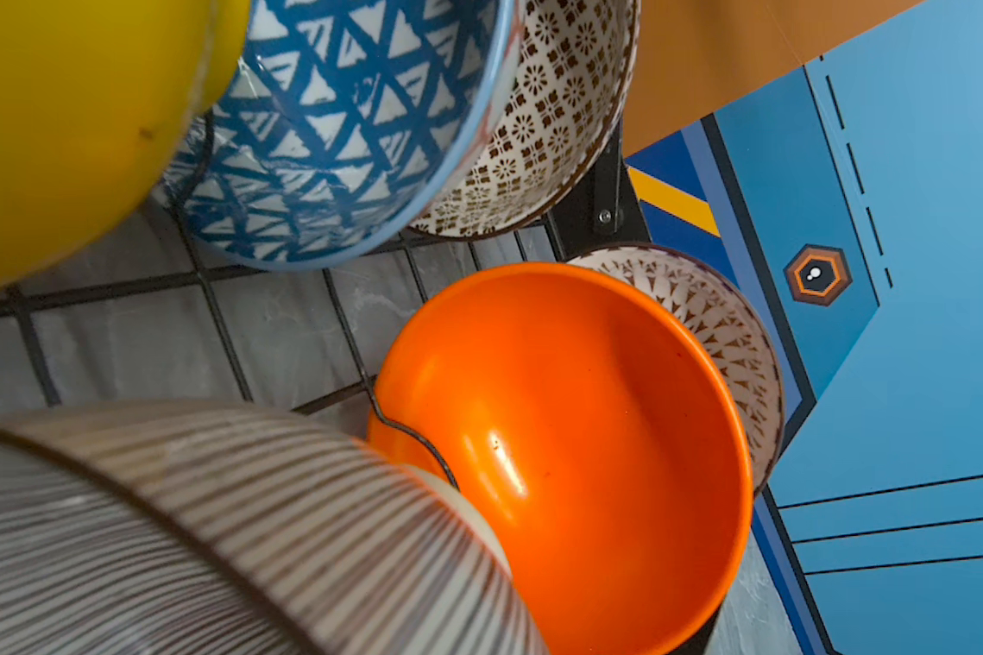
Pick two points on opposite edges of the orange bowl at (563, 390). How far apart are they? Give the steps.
True size ~ 10.8 cm
Edge pixels: (474, 276), (705, 619)
Size in pixels = sqrt((705 - 474)**2 + (619 - 276)**2) = 414 px
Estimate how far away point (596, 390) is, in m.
0.180
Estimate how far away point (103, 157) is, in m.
0.080
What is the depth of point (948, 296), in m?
0.416
